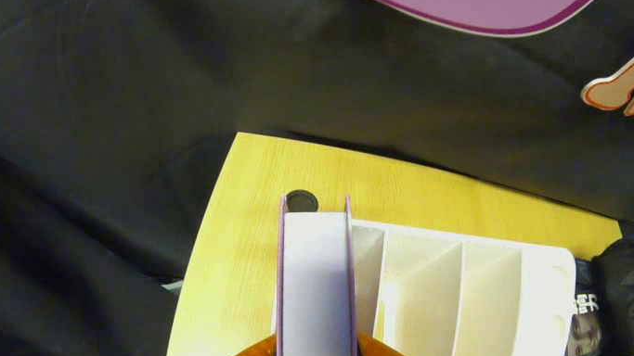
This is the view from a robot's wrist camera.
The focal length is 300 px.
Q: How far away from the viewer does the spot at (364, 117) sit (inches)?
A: 17.4 in.
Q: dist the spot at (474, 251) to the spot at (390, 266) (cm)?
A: 9.7 cm.
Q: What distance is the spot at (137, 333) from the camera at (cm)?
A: 46.3 cm.
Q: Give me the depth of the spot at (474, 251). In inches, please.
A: 10.8 in.
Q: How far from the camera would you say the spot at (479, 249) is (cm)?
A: 27.2 cm.
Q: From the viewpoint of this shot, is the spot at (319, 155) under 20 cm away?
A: No.
